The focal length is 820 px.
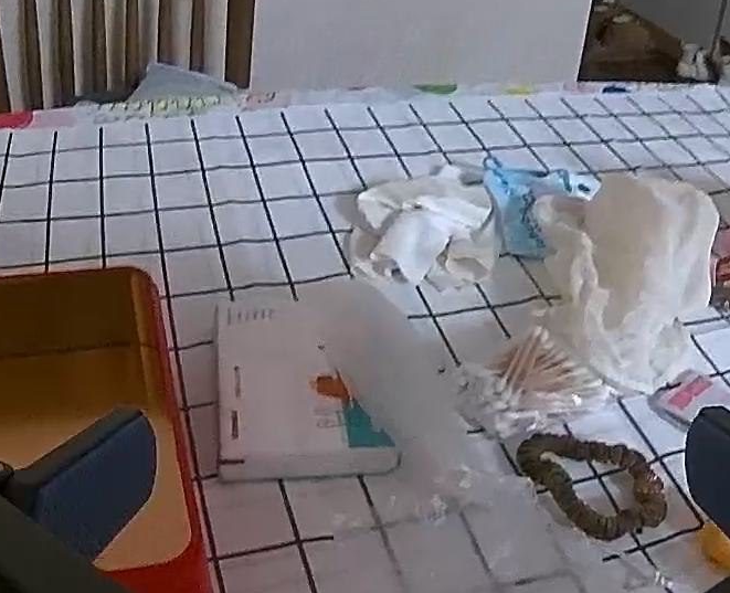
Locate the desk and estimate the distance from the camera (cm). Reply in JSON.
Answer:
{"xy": [122, 188], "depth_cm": 57.1}

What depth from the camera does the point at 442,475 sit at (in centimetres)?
36.7

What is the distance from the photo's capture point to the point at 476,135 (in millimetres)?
677

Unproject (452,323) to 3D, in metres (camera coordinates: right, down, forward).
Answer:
(0.051, 0.016, 0.486)

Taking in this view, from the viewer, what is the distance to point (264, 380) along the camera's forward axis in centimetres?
40.7

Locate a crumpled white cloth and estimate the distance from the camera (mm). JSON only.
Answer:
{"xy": [635, 276], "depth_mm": 445}

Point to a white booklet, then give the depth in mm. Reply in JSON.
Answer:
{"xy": [298, 398], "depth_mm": 399}

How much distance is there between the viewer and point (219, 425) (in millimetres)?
384

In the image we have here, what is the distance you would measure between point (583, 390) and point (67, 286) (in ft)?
0.890

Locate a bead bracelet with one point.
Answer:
[591, 480]

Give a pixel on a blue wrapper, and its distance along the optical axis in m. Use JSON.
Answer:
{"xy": [525, 210], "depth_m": 0.567}

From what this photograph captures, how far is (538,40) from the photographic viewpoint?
1532 millimetres

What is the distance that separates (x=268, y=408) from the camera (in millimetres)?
393

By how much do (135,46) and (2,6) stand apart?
224mm

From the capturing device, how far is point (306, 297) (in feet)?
1.499

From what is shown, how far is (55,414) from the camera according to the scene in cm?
40.1

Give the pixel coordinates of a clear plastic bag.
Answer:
[398, 364]

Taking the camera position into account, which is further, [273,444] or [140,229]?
[140,229]

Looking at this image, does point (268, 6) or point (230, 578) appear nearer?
point (230, 578)

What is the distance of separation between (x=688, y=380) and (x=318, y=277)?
0.758 feet

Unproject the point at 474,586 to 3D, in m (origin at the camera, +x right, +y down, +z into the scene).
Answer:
(0.046, 0.127, 0.343)

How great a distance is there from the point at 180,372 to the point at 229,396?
0.172 ft

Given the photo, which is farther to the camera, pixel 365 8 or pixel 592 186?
pixel 365 8
